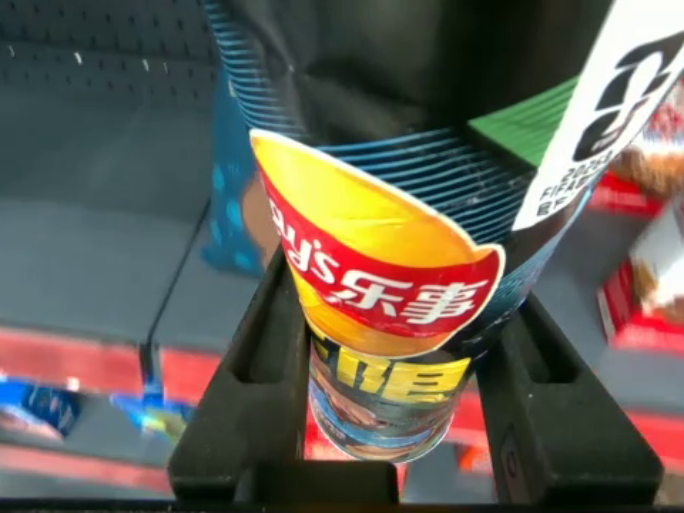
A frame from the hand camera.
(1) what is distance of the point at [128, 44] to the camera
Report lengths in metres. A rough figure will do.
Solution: 0.45 m
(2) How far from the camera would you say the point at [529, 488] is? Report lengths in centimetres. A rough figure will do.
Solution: 7 cm
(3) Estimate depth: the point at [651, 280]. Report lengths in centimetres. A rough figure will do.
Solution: 28 cm
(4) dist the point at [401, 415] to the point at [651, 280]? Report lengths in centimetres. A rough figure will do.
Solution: 26 cm
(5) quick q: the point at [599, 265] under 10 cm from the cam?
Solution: nope
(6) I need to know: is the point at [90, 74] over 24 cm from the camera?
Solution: yep
